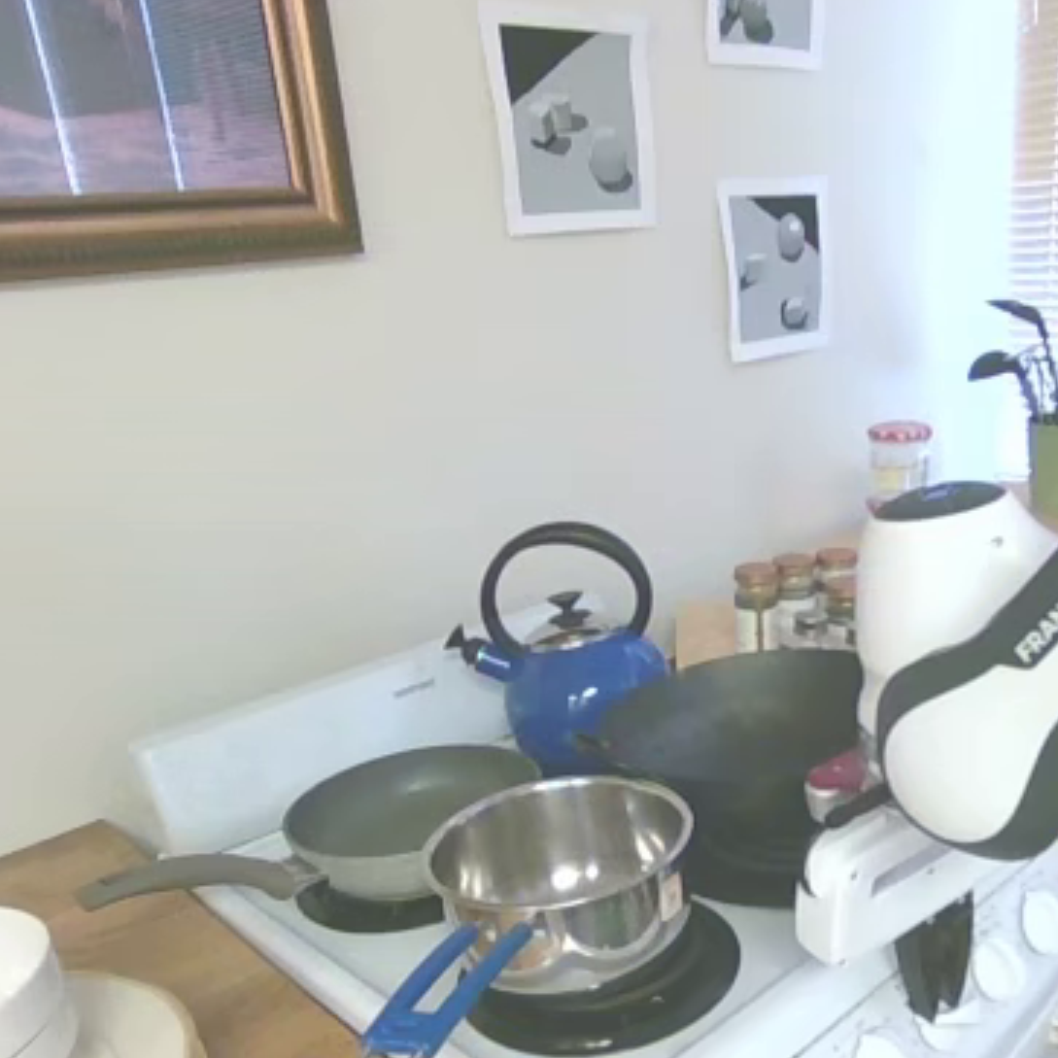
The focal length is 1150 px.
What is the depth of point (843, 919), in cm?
63.2
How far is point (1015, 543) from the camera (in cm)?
55.8
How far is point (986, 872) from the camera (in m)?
0.70
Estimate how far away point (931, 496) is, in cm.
59.6
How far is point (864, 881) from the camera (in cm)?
63.2
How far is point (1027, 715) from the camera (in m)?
0.46
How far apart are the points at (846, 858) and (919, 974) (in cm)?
15.1
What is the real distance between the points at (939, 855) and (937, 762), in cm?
19.6
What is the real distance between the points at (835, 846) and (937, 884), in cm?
8.5
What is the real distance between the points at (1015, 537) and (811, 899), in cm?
22.7
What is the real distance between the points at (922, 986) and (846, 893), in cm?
14.7
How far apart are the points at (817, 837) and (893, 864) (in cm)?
5.6
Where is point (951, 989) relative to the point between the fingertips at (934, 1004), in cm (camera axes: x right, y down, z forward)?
0.8, -1.3, -1.5
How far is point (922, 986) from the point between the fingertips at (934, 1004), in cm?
2.6
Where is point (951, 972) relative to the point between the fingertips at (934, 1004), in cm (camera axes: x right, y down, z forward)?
0.6, -2.6, -2.2
